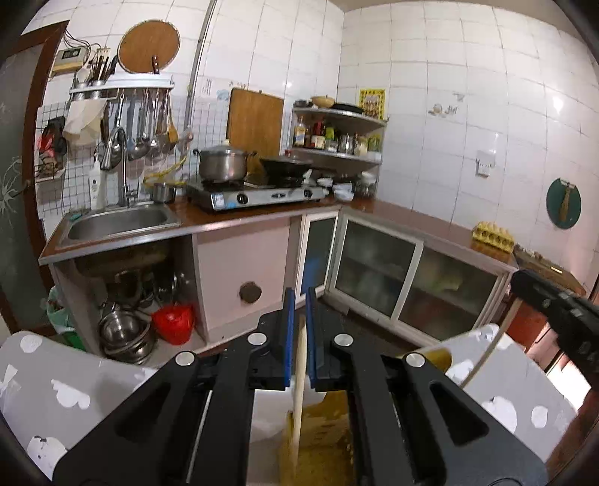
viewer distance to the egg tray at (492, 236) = 99.4 cm
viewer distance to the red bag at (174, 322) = 88.4 cm
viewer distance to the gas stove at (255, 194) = 101.2 cm
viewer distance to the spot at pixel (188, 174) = 120.6 cm
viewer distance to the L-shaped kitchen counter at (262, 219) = 99.1 cm
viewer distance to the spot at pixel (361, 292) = 143.8 cm
